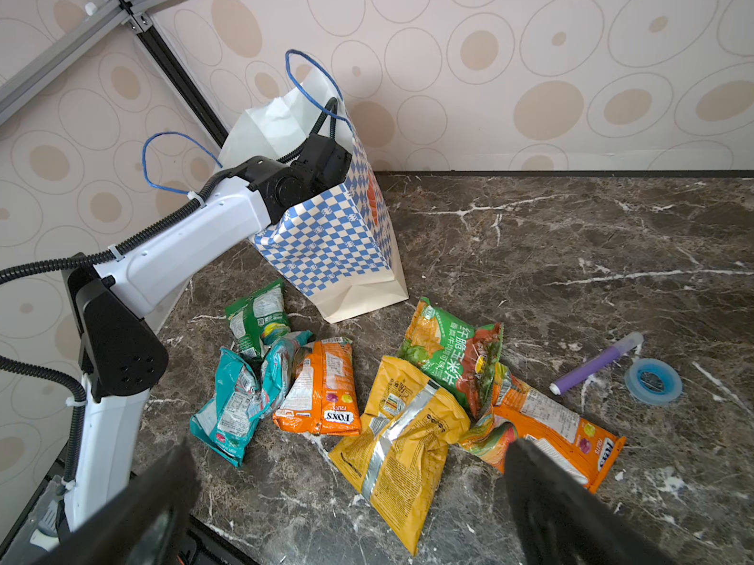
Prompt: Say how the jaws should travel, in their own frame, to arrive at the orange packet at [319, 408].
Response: 4.9 cm left, 28.6 cm down and 27.9 cm forward.

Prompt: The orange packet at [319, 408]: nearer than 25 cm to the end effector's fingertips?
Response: Nope.

